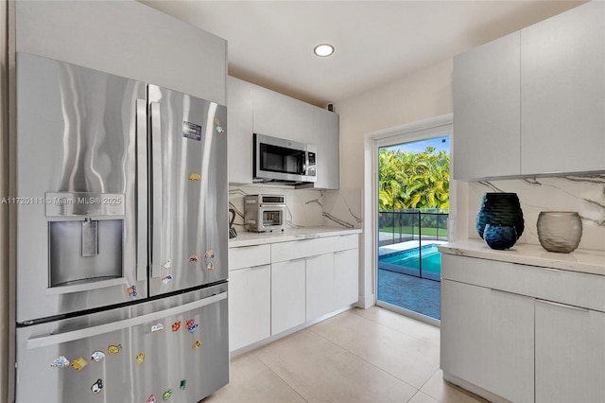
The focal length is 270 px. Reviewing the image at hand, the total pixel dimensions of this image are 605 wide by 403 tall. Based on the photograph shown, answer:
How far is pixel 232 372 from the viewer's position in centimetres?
188

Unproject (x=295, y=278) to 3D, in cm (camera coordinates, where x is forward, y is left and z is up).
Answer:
(234, 6, -68)

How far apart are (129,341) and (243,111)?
5.99ft

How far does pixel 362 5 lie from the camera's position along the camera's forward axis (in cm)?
165

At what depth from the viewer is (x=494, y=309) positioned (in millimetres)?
1546

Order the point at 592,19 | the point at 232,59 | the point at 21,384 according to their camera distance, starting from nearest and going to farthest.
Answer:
the point at 21,384, the point at 592,19, the point at 232,59

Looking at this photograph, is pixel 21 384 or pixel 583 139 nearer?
pixel 21 384

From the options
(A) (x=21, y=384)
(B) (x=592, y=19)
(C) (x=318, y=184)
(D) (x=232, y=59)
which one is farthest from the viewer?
(C) (x=318, y=184)

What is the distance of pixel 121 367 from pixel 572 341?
220cm

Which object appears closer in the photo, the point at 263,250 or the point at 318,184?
the point at 263,250

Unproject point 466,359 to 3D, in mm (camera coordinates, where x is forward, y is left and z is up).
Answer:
(1645, -1013, -978)

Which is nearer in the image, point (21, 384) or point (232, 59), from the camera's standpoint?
point (21, 384)

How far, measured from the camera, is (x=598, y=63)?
1.41 m

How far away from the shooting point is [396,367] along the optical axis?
1.90 meters

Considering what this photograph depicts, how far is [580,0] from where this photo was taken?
160 cm

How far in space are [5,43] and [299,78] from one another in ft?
6.52

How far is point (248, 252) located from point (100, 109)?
4.09 ft

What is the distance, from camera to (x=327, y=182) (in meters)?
3.04

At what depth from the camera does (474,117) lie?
6.02ft

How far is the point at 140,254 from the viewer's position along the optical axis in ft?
4.31

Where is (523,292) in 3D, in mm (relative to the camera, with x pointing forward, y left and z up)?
(1456, -1207, -499)

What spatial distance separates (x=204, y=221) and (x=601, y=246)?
243 cm

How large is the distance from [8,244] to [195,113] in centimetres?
104
